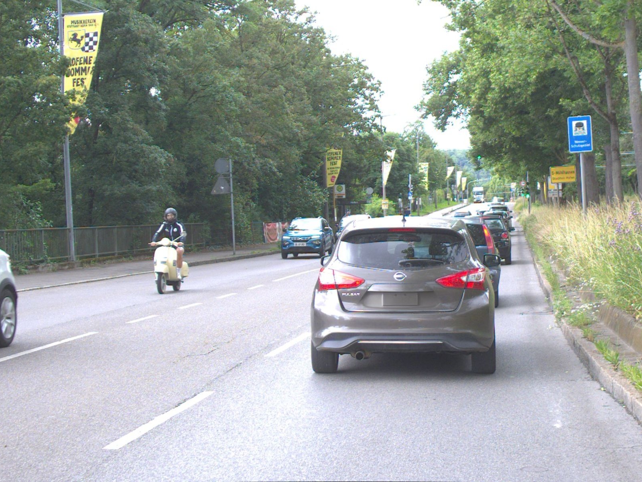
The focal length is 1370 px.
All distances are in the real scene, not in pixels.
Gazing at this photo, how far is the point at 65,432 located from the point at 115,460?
4.02ft

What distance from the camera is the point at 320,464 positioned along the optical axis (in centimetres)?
858

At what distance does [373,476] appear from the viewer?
321 inches

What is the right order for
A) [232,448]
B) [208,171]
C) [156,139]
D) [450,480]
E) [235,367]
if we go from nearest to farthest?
[450,480] → [232,448] → [235,367] → [156,139] → [208,171]

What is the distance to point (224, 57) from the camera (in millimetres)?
52753

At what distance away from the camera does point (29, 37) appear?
132ft

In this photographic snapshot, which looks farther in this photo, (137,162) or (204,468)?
(137,162)

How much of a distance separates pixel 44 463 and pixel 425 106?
55.0 meters

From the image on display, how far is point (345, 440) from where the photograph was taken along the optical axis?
30.6ft

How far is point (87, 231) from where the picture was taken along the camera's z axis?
41583mm

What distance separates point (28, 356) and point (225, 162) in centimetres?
3777

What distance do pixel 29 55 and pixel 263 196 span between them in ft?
113

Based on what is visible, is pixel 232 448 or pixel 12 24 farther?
pixel 12 24

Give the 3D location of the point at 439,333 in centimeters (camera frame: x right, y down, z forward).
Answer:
(106, 83, 1232)

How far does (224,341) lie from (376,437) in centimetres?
727

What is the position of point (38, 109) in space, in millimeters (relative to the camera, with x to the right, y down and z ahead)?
(-7661, -3536, 37405)

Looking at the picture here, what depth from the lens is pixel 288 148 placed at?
2523 inches

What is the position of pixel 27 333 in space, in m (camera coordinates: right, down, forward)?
(-3.47, 1.08, 16.31)

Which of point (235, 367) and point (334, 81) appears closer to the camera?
point (235, 367)

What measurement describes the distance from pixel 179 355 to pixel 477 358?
361 centimetres

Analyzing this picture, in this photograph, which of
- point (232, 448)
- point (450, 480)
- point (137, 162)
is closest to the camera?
point (450, 480)

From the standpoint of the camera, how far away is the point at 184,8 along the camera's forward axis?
6084 centimetres

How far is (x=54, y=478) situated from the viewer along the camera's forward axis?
8.04 meters
